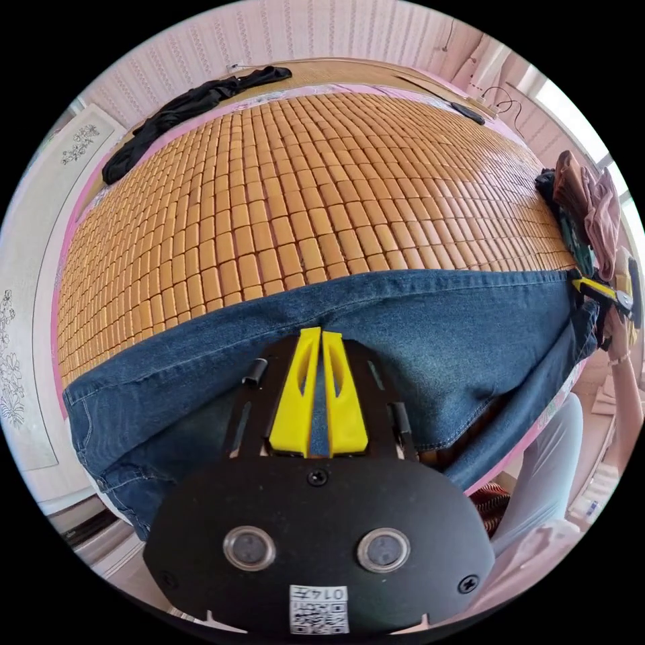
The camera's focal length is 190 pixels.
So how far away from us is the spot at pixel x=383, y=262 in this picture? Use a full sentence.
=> Measured from the camera, the spot at pixel x=383, y=262 is 195 mm away.
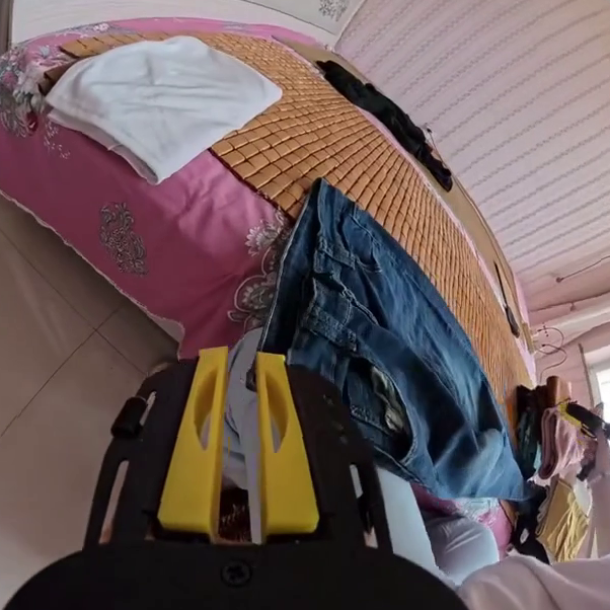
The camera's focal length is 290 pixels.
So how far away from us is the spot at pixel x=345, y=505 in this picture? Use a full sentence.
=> Measured from the camera, the spot at pixel x=345, y=505 is 61 mm away.
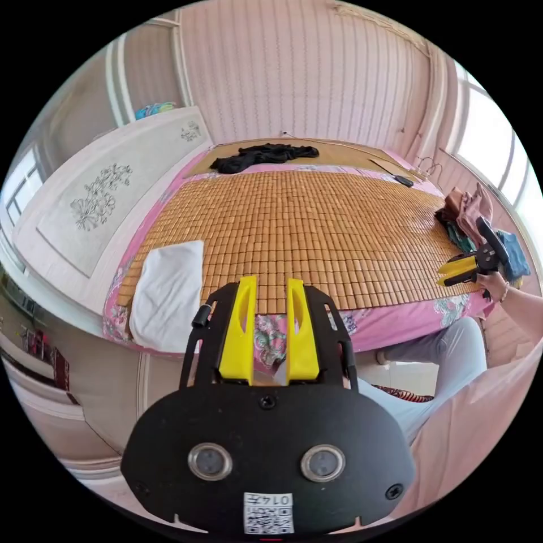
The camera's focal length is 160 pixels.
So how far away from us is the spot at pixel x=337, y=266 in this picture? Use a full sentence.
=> Measured from the camera, the spot at pixel x=337, y=266 is 459 mm away.
